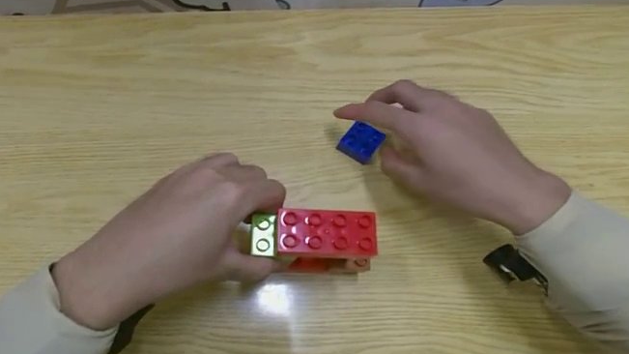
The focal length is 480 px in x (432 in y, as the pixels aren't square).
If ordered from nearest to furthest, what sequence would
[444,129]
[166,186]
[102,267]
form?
[102,267]
[166,186]
[444,129]

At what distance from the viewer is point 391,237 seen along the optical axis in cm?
43.1

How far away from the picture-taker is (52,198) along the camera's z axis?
1.309ft

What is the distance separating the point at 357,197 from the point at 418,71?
164 mm

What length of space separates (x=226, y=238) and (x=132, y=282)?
58 mm

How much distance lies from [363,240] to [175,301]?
0.573 ft

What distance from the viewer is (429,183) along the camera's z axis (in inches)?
14.08

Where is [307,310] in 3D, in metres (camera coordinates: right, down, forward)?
(-0.006, 0.123, 0.396)

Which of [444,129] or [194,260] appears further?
[444,129]

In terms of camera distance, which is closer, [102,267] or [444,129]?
[102,267]

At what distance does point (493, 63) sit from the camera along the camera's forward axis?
0.52 metres

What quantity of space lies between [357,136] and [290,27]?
0.523 ft

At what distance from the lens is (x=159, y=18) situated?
0.48 meters

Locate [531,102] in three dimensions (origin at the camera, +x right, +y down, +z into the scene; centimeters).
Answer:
(21.1, -8.1, 50.4)

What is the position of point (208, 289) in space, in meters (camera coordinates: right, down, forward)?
(-0.088, 0.104, 0.388)

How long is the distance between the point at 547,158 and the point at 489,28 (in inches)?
6.53

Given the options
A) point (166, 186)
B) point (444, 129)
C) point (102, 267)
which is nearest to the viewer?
point (102, 267)

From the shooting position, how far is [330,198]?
0.44m

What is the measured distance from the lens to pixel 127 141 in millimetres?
427

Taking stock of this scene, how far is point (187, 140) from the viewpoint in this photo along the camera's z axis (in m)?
0.44

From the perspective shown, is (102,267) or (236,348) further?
(236,348)

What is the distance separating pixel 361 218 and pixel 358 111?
0.413 ft

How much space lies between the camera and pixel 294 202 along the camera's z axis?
0.43m
